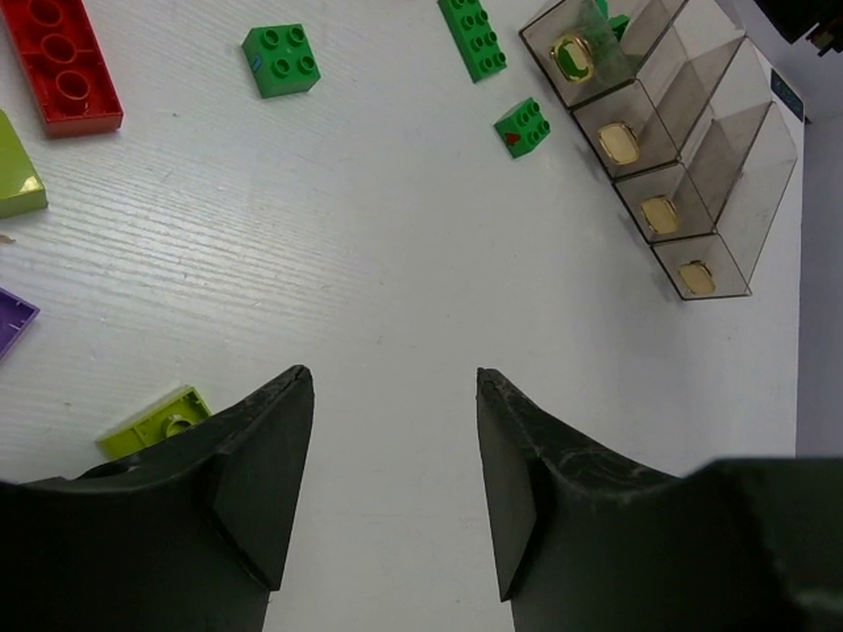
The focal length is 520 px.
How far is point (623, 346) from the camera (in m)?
0.477
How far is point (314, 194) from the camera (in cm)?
31.5
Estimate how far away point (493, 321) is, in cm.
39.0
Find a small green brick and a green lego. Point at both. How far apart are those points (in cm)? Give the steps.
Small green brick: pixel (522, 128), depth ≈ 39.0 cm
Green lego: pixel (282, 62), depth ≈ 28.5 cm
Difference in the image plane ≈ 15.6 cm
Depth difference = 39.0 − 28.5 = 10.5 cm
Straight-line distance = √(difference in the image plane² + depth difference²) = √(15.6² + 10.5²) = 18.8 cm
